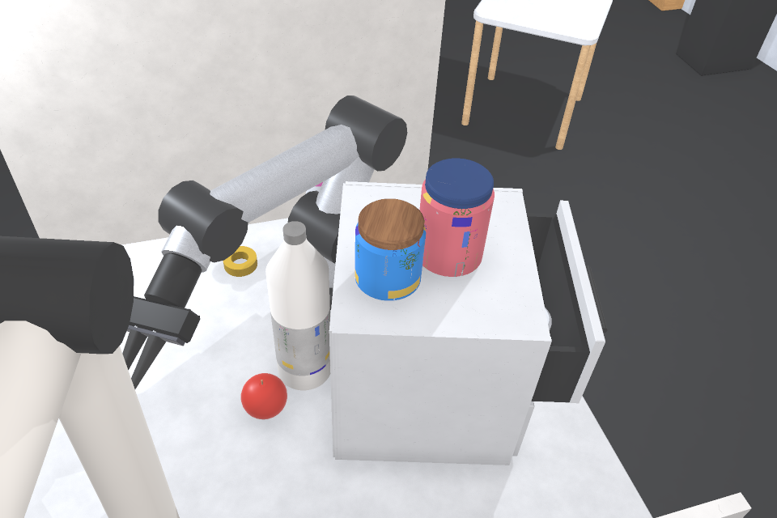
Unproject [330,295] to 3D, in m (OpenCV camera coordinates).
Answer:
(-0.101, 0.064, 1.190)

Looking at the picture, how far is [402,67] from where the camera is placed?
148.9 cm

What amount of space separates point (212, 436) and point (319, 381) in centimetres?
18.1

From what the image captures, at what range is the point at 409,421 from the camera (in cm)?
93.3

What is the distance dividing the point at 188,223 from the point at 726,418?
1.511 m

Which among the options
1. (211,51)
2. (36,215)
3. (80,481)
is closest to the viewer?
(80,481)

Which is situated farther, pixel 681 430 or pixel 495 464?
pixel 681 430

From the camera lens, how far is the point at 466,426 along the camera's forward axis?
3.087ft

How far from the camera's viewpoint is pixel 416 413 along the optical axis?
3.017 ft

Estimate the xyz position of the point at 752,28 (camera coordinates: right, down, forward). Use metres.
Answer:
(1.574, -0.996, 2.957)

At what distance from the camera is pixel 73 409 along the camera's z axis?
0.512m

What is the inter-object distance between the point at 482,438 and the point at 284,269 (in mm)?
365

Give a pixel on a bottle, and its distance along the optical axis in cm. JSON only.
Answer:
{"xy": [299, 310], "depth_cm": 95.3}

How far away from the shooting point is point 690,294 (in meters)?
2.118

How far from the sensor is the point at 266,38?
4.438 feet

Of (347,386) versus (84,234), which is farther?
(84,234)

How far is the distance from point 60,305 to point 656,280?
2.017 metres

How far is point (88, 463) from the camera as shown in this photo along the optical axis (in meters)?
0.569
